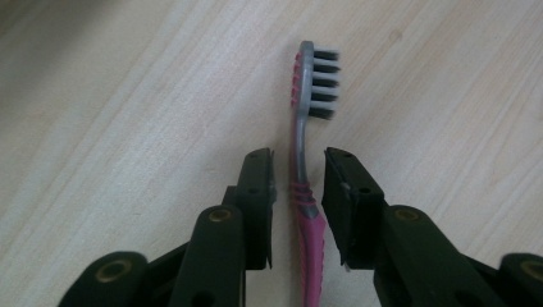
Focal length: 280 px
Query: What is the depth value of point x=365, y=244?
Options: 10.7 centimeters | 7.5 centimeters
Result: 7.5 centimeters
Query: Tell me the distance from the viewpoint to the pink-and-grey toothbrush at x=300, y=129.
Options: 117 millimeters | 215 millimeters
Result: 117 millimeters
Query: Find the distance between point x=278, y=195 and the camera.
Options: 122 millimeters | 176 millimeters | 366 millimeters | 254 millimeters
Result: 122 millimeters
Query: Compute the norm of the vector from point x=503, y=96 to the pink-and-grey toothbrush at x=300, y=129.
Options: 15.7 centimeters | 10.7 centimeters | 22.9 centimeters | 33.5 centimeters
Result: 10.7 centimeters
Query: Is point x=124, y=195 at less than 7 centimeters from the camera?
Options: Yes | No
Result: No
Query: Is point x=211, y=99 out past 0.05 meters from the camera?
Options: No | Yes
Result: Yes
